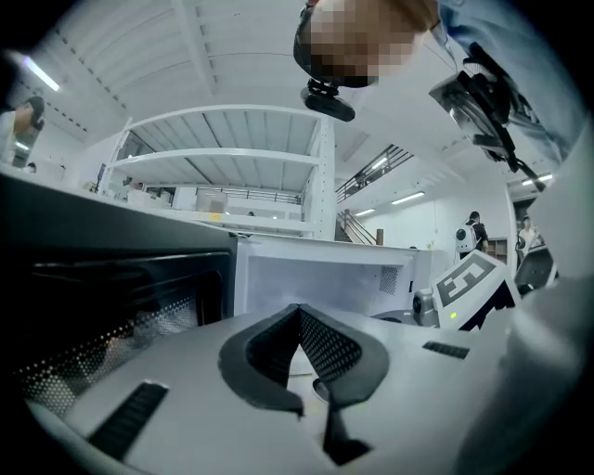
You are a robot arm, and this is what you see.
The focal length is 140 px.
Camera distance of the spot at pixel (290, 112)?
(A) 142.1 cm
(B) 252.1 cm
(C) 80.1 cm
C
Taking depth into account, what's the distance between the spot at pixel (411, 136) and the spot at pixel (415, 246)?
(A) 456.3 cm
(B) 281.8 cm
B
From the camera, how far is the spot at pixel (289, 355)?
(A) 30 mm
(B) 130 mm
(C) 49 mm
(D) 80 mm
D
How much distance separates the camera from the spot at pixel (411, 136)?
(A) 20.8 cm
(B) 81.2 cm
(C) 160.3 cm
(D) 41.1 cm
C
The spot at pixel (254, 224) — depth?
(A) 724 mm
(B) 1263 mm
A
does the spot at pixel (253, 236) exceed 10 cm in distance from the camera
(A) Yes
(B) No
A
